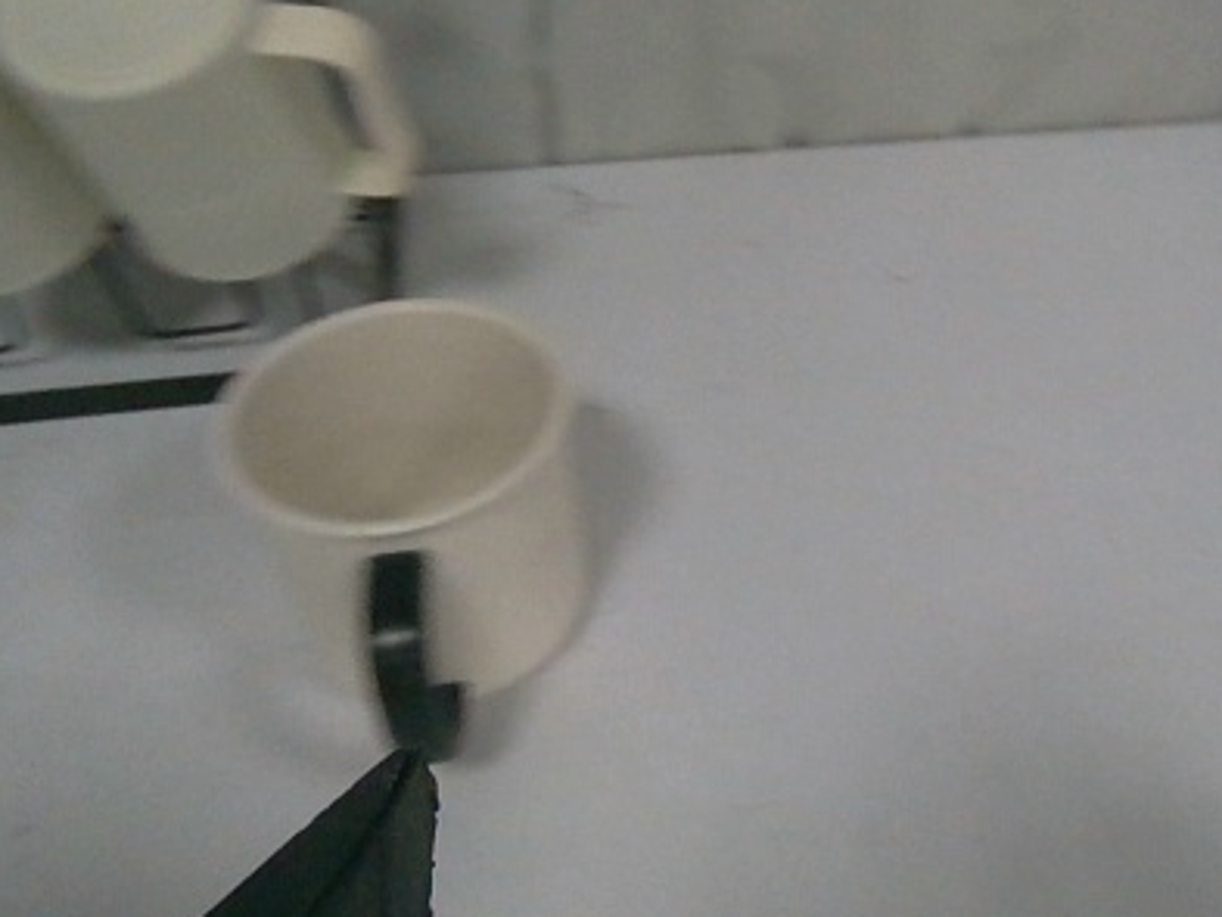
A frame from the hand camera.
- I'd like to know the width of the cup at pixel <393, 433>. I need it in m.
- 0.08 m
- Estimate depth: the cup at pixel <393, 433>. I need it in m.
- 0.39 m
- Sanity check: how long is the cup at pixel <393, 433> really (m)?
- 0.12 m
